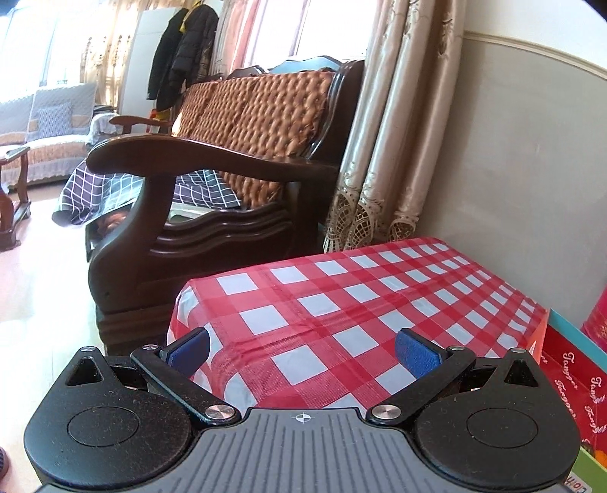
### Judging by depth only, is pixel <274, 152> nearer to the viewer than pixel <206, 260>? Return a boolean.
false

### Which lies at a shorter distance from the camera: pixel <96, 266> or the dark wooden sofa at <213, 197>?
pixel <96, 266>

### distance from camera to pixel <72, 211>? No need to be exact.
518 millimeters

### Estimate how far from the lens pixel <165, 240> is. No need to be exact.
535 millimeters

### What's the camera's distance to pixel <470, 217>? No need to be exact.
547 millimeters

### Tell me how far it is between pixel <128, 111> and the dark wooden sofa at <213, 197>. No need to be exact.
2201 millimeters

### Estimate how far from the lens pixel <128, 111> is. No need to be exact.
2008 millimeters

